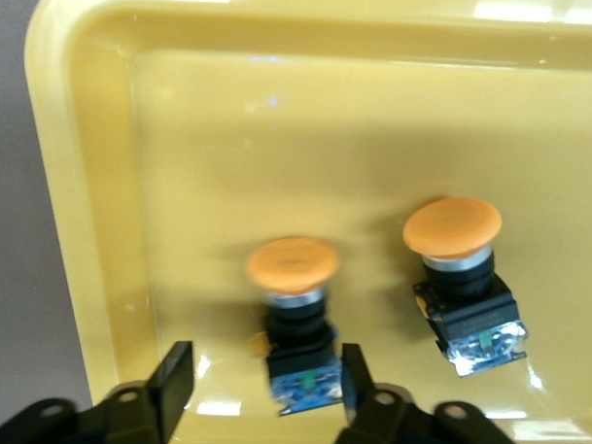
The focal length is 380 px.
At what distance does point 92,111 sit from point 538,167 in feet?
0.62

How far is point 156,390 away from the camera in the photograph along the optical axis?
11.9cm

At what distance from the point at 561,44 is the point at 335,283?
135mm

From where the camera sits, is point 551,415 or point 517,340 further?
point 551,415

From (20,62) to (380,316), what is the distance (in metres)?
0.20

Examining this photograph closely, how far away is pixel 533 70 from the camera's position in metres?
0.15

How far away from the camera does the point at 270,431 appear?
22.7 centimetres

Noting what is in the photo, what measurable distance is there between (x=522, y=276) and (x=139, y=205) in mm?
193

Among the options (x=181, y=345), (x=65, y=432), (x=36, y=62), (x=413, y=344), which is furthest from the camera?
(x=413, y=344)

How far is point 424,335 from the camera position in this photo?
205mm

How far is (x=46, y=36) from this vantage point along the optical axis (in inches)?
4.69

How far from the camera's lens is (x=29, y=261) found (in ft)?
0.60

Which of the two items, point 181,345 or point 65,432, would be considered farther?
point 181,345

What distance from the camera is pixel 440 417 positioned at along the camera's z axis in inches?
4.05

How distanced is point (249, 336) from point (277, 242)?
5.9cm

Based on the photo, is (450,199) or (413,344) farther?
(413,344)

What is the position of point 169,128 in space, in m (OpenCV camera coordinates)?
(-0.054, -0.040, 0.161)

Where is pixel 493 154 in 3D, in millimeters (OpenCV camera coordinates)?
(89, -30, 169)

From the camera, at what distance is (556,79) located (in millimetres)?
157

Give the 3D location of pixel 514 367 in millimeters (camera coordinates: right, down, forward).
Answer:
(126, 84, 214)

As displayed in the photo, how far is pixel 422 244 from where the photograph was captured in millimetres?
161

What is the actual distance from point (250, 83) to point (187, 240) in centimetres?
7.8

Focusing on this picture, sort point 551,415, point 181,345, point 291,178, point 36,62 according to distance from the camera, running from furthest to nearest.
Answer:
point 551,415
point 291,178
point 181,345
point 36,62
